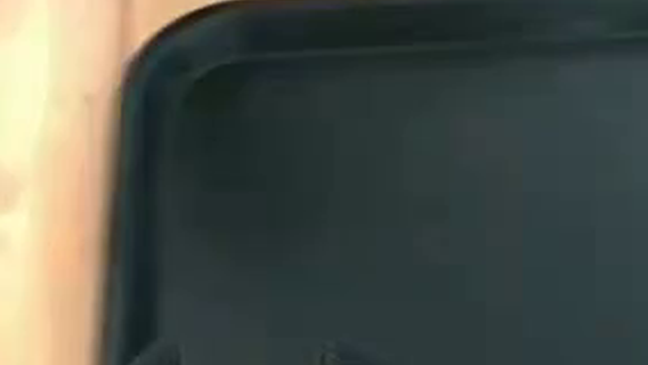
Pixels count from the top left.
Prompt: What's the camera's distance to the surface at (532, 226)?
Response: 33.1 centimeters.

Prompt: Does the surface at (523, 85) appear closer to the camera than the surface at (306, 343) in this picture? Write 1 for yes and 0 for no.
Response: 0

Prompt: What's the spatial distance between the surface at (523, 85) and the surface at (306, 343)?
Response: 17.4 centimeters.

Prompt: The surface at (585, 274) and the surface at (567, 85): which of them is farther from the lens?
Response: The surface at (567, 85).

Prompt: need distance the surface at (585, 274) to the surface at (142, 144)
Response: 19.3 centimeters.

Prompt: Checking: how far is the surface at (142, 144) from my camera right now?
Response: 32.8 centimeters.

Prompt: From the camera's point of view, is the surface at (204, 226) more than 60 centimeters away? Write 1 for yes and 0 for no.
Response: 0

